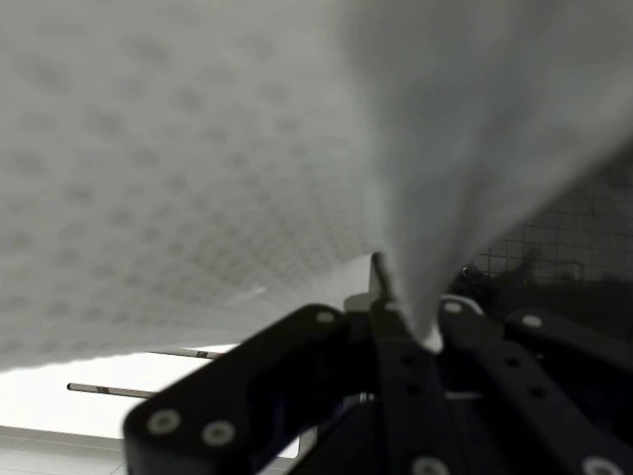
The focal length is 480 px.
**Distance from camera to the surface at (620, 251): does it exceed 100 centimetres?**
Yes.

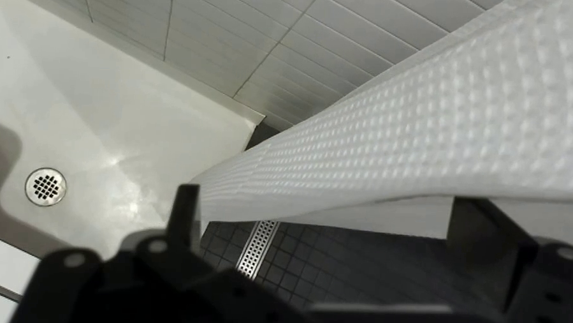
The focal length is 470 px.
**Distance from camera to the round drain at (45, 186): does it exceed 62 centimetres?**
Yes.

